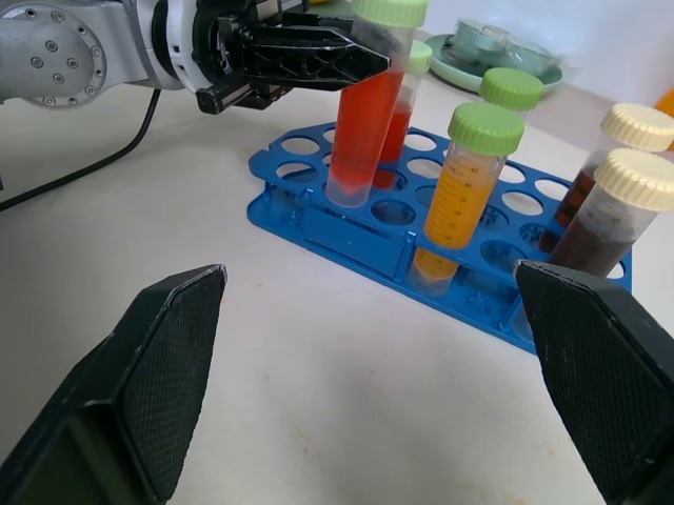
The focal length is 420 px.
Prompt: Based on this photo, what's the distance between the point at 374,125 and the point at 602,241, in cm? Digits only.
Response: 12.3

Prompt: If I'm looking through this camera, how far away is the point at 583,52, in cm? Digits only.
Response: 57.0

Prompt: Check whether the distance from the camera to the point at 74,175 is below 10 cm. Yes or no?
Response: No.

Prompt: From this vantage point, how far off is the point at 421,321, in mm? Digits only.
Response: 254

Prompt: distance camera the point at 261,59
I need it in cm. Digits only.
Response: 20.5

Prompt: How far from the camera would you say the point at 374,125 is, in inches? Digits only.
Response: 8.6

